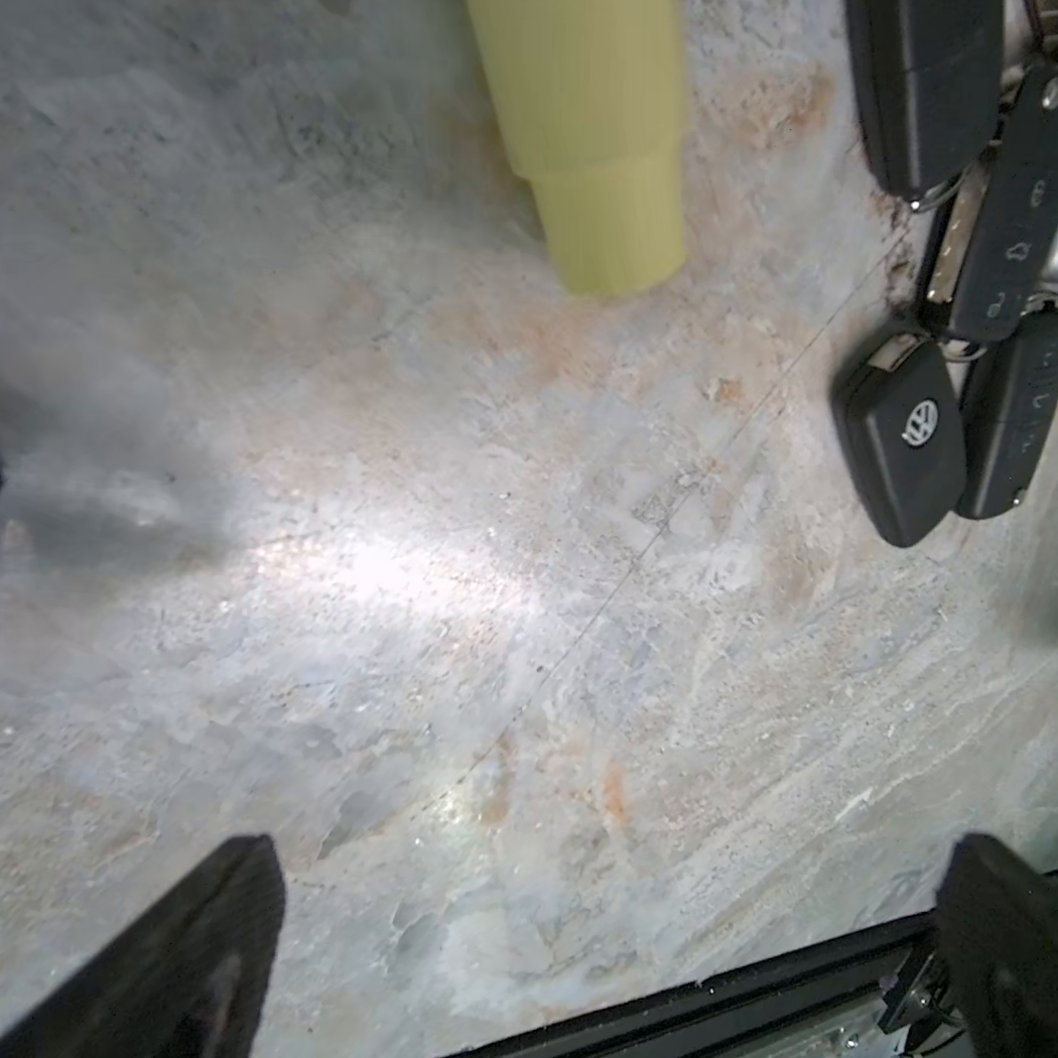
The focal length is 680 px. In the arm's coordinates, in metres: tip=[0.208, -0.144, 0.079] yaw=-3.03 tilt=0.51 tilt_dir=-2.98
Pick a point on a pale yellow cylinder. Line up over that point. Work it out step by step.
Pale yellow cylinder: at (593, 75)
Where the gripper would land: (447, 596)
Offset right in the image ≈ 0.023 m
Offset up in the image ≈ 0.093 m
Image right, in the arm's axes = (cos(yaw), sin(yaw)) = (cos(-3.03), sin(-3.03)) = (-0.994, -0.111)
Image up, in the arm's axes = (-sin(yaw), cos(yaw)) = (0.111, -0.994)
Move = offset right * image right + offset up * image up = 0.023 * (-0.994, -0.111) + 0.093 * (0.111, -0.994) = (-0.013, -0.095) m
Target = tip + move = (0.208, -0.144) + (-0.013, -0.095) = (0.195, -0.239) m
Length of the move = sqrt((-0.013)^2 + (-0.095)^2) = 0.096 m
Lined up before moving (within 0.02 m)? 0.096 >= 0.02, so no
